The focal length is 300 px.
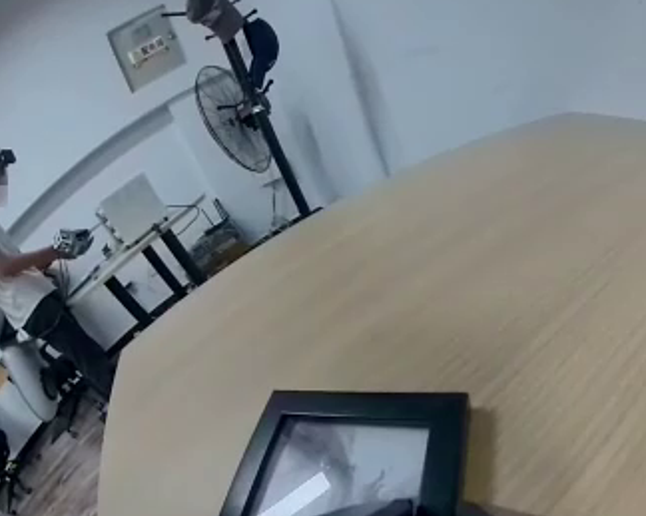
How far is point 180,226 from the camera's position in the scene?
2.723m

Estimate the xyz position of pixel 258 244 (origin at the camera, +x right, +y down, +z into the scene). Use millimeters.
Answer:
(-591, -135, 2971)

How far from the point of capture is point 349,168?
6.447 feet

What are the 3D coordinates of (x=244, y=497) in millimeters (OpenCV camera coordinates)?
(-47, 108, 120)

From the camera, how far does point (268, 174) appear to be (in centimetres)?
280.8

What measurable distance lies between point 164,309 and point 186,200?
99.0 centimetres

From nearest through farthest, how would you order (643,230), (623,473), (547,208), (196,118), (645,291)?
(623,473)
(645,291)
(643,230)
(547,208)
(196,118)

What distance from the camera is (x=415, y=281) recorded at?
0.229 metres

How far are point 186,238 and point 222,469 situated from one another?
9.246ft

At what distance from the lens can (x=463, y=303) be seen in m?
0.184

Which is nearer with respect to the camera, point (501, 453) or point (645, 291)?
point (501, 453)

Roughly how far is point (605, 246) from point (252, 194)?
283.2 cm

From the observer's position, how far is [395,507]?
7.5 cm

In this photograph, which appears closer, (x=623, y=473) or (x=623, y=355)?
(x=623, y=473)

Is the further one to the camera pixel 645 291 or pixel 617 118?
pixel 617 118

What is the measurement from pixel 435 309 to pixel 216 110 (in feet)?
6.926

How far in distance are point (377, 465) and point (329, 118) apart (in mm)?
1978

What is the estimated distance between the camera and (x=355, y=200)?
46.7 cm

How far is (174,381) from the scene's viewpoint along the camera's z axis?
271 mm

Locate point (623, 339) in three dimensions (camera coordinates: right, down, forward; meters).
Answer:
(0.155, 0.033, 0.103)

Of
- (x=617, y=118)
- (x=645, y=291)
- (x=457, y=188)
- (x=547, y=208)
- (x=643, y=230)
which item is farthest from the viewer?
(x=617, y=118)

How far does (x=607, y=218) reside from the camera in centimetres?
19.7

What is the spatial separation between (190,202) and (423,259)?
277.8cm
